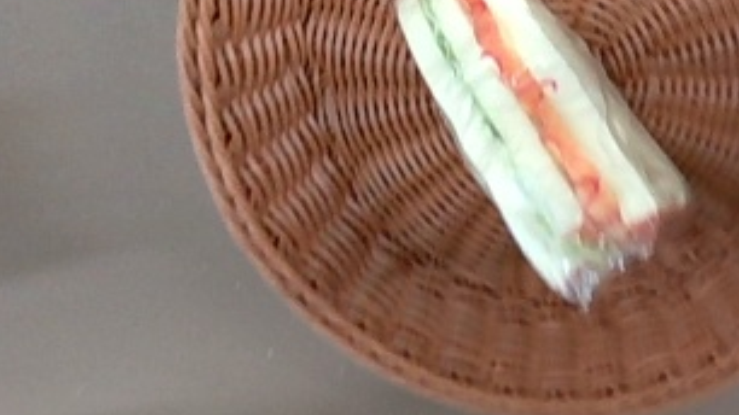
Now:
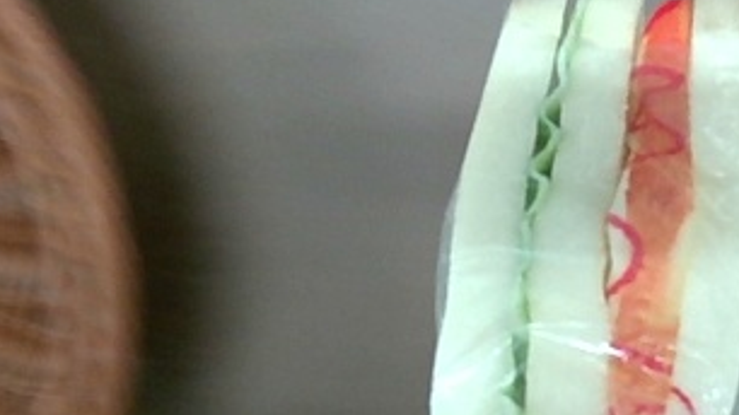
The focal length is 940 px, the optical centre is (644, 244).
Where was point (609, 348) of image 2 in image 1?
out of view
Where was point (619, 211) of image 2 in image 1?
out of view
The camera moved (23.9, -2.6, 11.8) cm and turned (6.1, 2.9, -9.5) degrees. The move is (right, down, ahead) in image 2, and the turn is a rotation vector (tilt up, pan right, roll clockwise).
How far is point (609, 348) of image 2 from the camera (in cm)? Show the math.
In image 1: out of view, so can't triangulate
Depth ≈ 13.1 cm
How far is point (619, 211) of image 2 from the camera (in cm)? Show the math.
In image 1: out of view, so can't triangulate
Depth ≈ 13.9 cm
